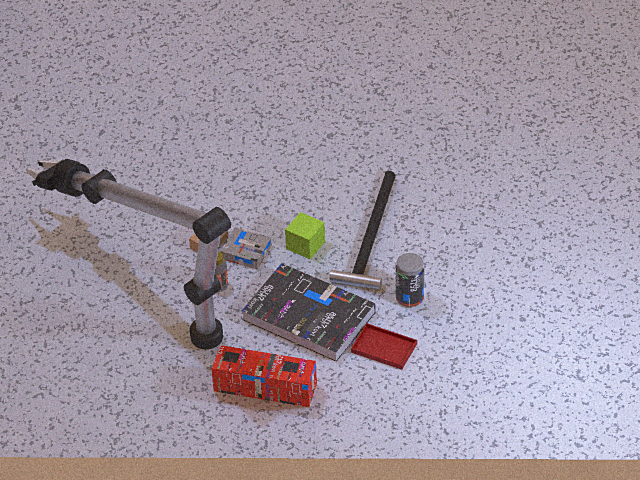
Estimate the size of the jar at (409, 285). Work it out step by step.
Real span ≈ 11.9 cm
Opposite edges: (409, 253), (409, 306)
Span in the image = 306 - 253 = 53 px
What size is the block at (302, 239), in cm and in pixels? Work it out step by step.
Real span ≈ 8.5 cm
Opposite edges: (297, 253), (312, 218)
Span in the image = sqrt((312 - 297)^2 + (253 - 218)^2) = 38 px
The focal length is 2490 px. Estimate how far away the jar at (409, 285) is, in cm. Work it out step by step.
Distance from the camera = focal length * real span / span in the image = 2490 * 11.9 / 53 = 559.1 cm
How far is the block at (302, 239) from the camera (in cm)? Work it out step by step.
Distance from the camera = focal length * real span / span in the image = 2490 * 8.5 / 38 = 557.0 cm
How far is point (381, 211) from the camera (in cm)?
547.0
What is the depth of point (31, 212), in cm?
552.9
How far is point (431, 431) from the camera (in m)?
5.063
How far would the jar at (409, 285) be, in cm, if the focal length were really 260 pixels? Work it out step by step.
Distance from the camera = focal length * real span / span in the image = 260 * 11.9 / 53 = 58.4 cm
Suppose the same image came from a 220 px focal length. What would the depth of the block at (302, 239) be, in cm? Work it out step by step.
Distance from the camera = focal length * real span / span in the image = 220 * 8.5 / 38 = 49.2 cm
